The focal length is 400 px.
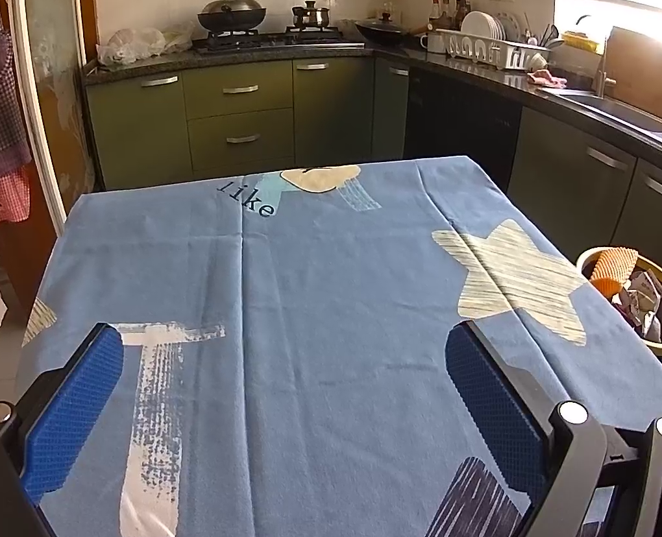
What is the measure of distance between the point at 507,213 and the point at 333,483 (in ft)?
1.472

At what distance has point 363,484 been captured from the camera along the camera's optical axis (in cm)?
24.1

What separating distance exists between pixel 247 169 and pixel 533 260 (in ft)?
4.804

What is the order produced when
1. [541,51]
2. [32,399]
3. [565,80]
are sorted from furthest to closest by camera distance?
[541,51] > [565,80] > [32,399]

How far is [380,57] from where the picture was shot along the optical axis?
1584mm

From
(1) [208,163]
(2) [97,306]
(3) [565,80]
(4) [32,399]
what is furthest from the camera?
(1) [208,163]

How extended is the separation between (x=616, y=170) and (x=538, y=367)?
2.450 feet

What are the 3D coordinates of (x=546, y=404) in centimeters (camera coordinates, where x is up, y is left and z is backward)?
(-3.2, -4.9, -7.8)

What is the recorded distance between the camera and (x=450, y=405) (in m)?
0.294

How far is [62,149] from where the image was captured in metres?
1.002

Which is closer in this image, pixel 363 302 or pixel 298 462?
pixel 298 462

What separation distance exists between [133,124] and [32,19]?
27.17 inches

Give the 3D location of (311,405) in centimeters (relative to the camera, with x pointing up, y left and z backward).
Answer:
(-10.4, 1.3, -29.3)

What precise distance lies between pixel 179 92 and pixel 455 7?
1.396m

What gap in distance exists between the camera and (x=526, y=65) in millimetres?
1271

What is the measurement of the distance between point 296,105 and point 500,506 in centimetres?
167.3

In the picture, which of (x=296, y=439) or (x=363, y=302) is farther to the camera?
(x=363, y=302)

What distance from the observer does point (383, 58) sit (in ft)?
5.145

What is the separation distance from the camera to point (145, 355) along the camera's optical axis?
1.038ft

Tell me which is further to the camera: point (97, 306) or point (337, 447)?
point (97, 306)

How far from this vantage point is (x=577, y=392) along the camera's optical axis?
0.294m

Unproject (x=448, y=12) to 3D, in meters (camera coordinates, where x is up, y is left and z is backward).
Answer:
(1.231, -0.630, -1.626)

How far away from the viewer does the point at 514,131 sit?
1057 mm
